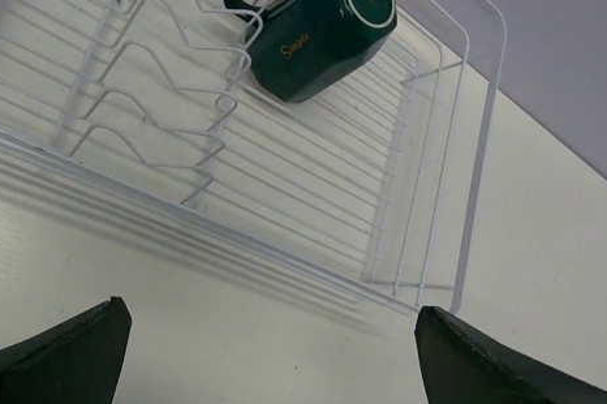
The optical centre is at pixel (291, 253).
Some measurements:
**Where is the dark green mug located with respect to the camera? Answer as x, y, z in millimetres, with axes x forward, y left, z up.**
(356, -31, 166)

